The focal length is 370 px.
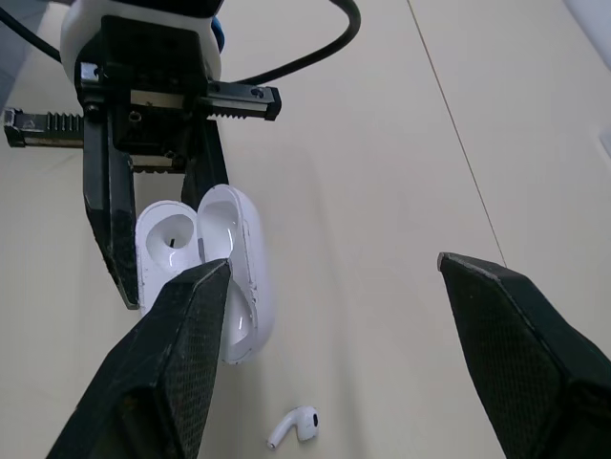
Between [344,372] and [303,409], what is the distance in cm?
3.7

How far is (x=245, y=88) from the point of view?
15.7 cm

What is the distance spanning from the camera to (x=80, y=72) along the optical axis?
0.427 ft

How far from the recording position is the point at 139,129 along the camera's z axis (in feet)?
0.47

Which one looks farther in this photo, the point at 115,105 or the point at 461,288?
the point at 115,105

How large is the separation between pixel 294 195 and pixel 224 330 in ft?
0.62

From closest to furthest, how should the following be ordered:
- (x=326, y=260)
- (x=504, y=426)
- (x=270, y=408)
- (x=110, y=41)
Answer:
(x=504, y=426) < (x=110, y=41) < (x=270, y=408) < (x=326, y=260)

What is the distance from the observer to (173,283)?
78mm

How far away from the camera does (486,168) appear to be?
379 mm

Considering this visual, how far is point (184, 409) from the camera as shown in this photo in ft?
0.21

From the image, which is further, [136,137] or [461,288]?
[136,137]

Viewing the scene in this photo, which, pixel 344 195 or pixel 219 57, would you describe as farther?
pixel 344 195

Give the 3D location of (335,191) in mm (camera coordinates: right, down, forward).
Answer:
(24, -32, 301)

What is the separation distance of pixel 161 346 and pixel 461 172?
35.7 centimetres

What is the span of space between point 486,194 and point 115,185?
1.102 ft

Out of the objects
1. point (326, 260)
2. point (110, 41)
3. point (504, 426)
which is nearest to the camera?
point (504, 426)

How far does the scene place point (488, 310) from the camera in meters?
0.08

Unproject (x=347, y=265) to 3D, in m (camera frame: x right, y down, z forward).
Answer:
(0.030, 0.025, 0.272)

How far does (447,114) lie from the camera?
40.2 centimetres

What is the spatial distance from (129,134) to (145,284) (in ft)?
0.21

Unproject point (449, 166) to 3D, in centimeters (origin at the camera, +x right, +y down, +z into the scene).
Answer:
(13.9, -6.2, 36.1)

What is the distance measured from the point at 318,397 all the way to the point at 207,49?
0.19 meters

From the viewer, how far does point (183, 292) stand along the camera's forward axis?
0.07 m
